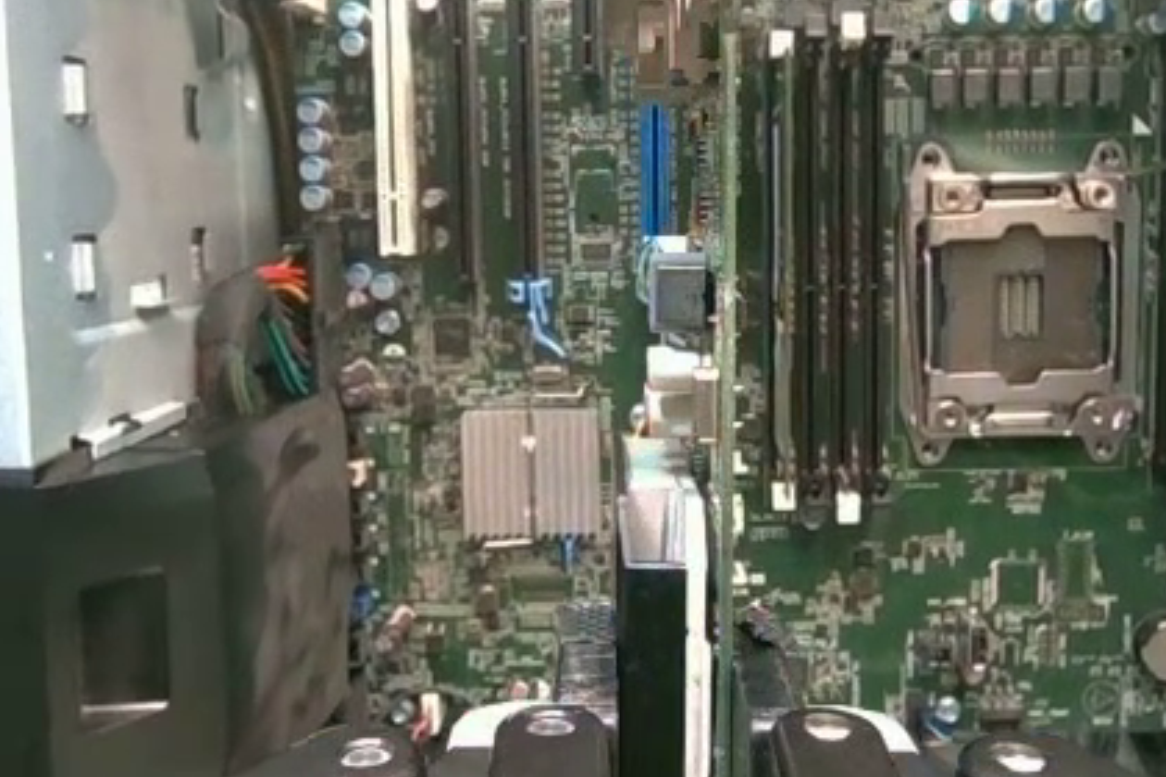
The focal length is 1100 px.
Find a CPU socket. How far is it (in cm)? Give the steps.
Pixel: (1017, 303)
Edges: (1020, 173), (1020, 437)
Apparent size = 437 − 173 = 264 px
Real size ≈ 8.3 cm
Depth = focal length × real size / apparent size = 1100 × 8.3 / 264 = 34.6 cm
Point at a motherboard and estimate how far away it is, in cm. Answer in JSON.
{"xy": [1028, 59], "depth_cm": 34.0}
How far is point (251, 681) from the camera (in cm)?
26.3
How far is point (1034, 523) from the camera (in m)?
0.354
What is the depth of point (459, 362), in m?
0.356
